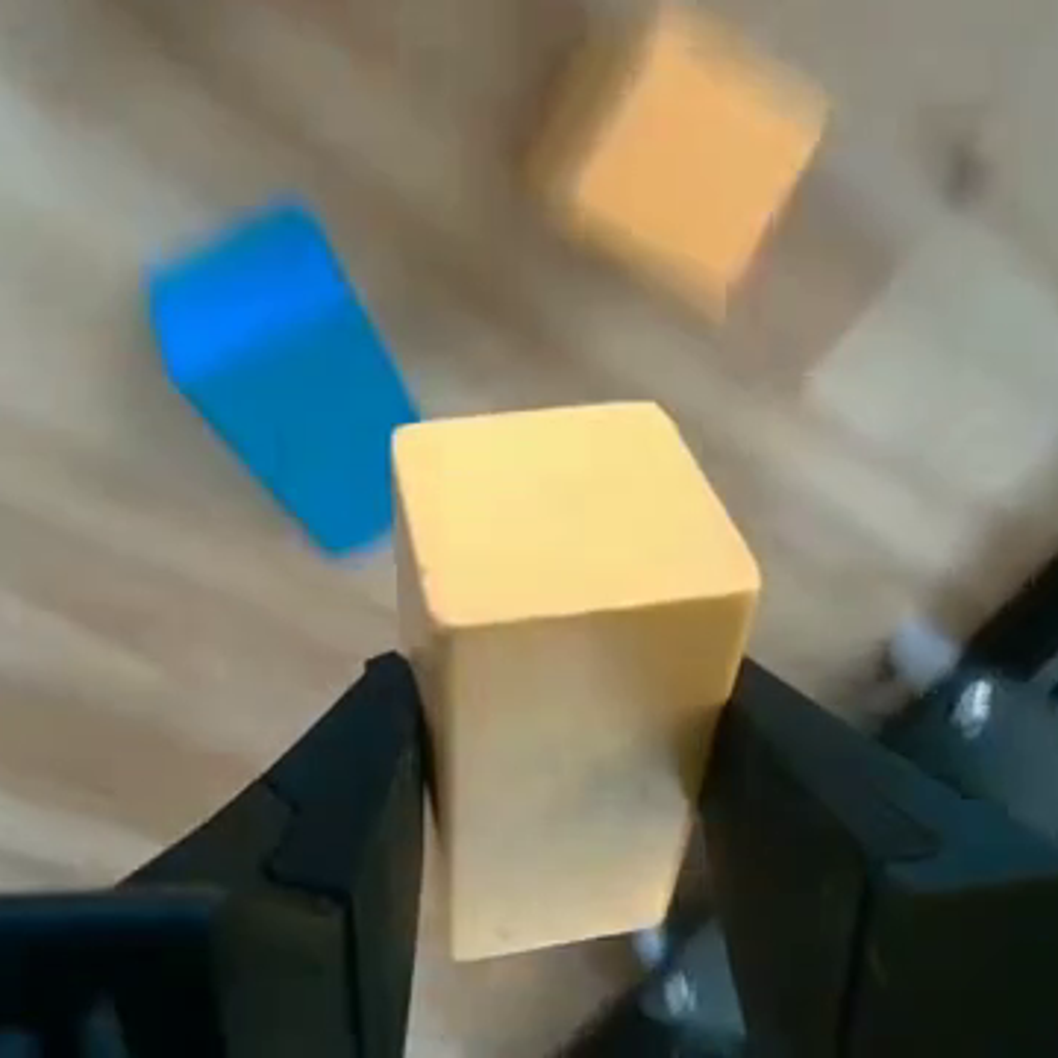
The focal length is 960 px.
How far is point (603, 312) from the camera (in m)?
0.185
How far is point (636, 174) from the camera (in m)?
0.138
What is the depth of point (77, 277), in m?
0.164
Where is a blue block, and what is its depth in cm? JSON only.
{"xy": [277, 362], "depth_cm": 14.9}
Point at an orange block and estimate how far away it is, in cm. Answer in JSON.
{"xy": [577, 568], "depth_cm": 8.2}
